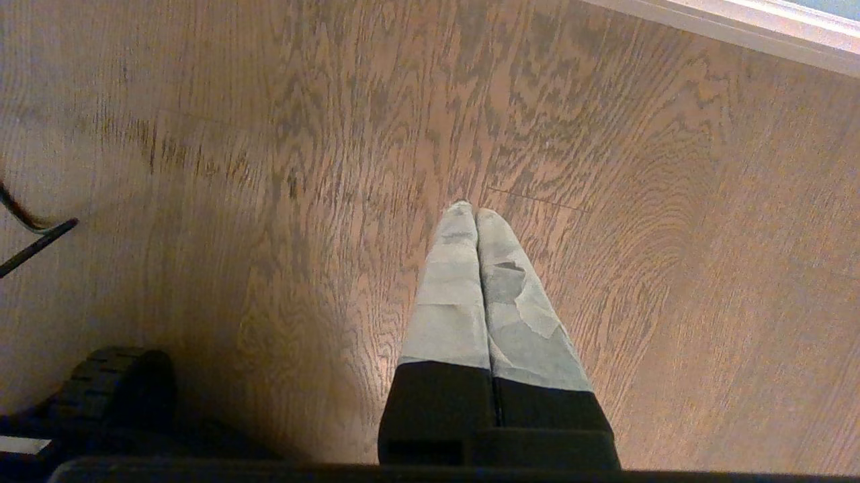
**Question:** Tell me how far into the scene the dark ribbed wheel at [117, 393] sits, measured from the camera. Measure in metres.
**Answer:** 0.430

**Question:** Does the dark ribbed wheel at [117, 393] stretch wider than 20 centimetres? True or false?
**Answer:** false

